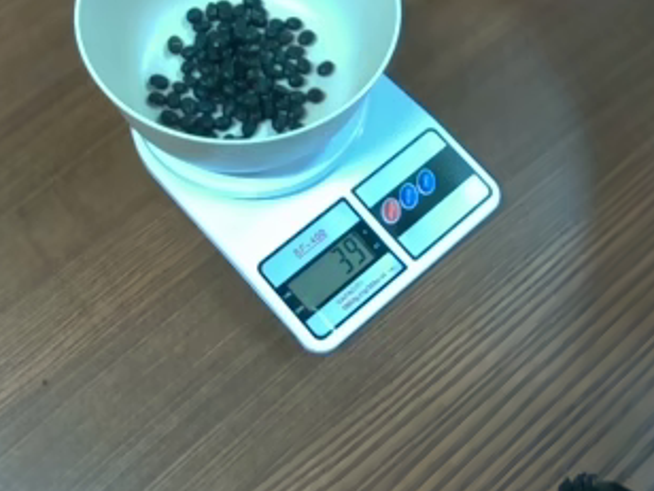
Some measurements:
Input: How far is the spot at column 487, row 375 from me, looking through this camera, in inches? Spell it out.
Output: sixteen inches
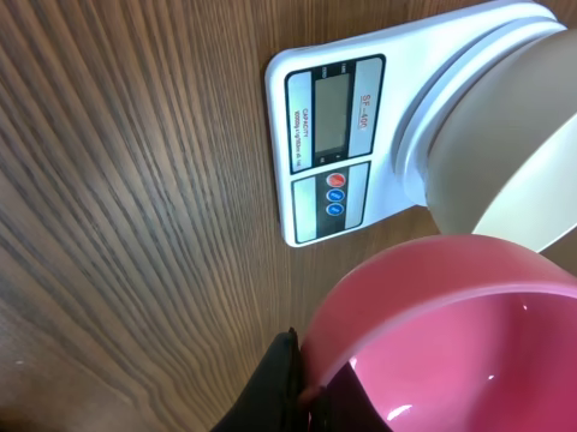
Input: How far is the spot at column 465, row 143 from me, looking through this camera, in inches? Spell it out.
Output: eight inches
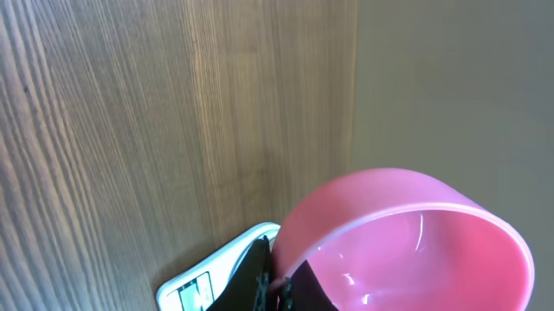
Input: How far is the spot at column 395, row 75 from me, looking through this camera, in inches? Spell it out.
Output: twenty-one inches
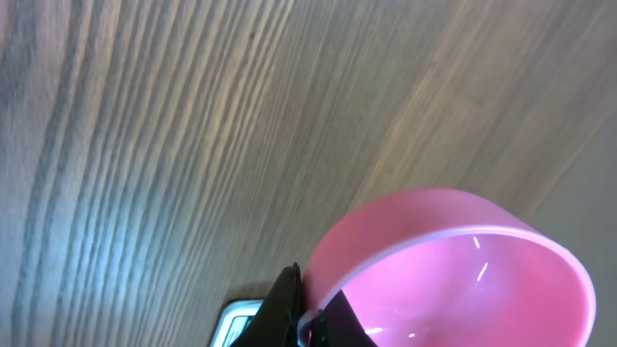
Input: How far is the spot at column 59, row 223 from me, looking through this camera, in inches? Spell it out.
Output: eight inches
